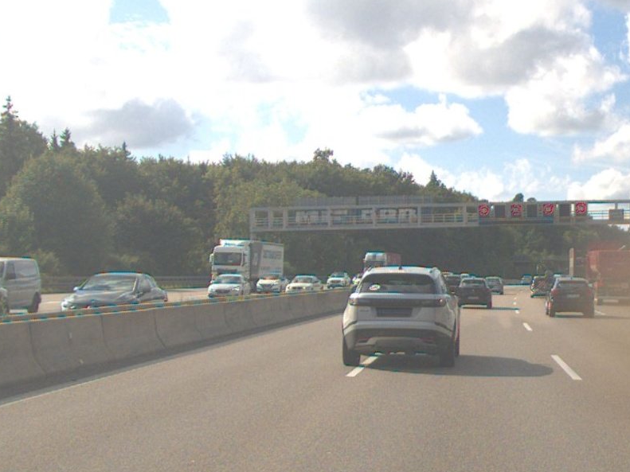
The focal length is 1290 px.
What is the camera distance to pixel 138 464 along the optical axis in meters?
10.6

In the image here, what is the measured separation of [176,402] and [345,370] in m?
5.49

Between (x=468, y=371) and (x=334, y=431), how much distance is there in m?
8.29

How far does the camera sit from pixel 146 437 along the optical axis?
40.7ft

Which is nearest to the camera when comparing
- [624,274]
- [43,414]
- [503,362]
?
[43,414]

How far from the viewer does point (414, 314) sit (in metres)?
19.9

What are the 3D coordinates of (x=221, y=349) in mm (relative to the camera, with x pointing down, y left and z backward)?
(2186, 1865, -26527)

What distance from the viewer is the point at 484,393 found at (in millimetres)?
16729

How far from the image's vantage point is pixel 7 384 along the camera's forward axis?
17589mm

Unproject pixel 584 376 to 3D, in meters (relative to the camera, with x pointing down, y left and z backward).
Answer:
(2.05, -4.10, -19.33)

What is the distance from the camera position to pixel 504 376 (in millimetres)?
19500

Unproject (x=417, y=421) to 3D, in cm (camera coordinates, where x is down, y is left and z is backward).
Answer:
(188, -109, -1364)

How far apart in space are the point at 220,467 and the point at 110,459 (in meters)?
1.12

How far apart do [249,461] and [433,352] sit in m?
9.52

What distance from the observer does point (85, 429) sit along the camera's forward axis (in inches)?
513

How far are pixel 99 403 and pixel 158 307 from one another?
50.6ft

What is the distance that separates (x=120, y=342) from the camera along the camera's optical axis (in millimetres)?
23534

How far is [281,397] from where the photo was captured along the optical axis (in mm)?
16194

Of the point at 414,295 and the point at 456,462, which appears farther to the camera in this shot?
the point at 414,295

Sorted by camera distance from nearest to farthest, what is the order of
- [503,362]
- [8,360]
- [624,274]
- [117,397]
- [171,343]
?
[117,397] < [8,360] < [503,362] < [171,343] < [624,274]

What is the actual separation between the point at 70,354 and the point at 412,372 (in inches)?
208

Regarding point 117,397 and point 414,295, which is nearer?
point 117,397

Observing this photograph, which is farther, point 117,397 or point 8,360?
point 8,360
